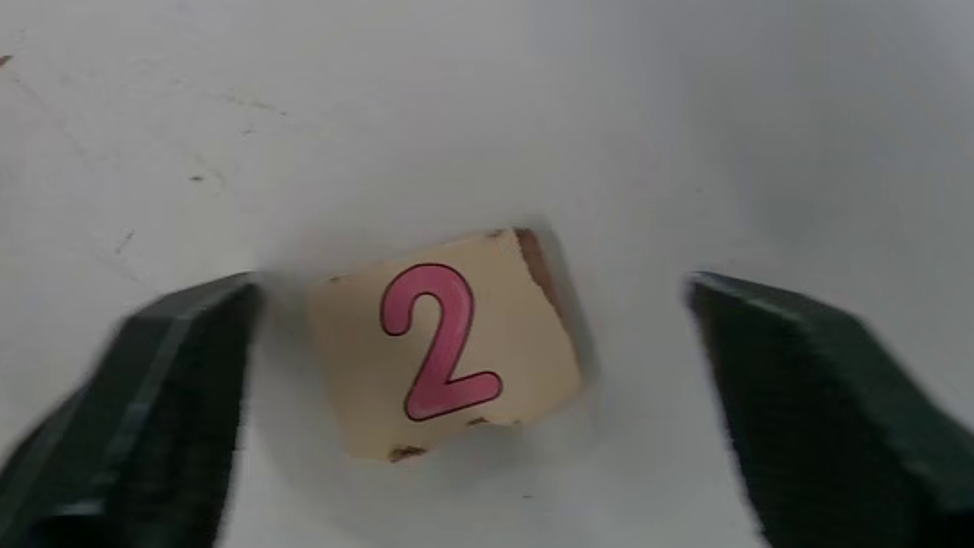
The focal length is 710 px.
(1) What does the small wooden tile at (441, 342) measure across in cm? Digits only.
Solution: 3.5
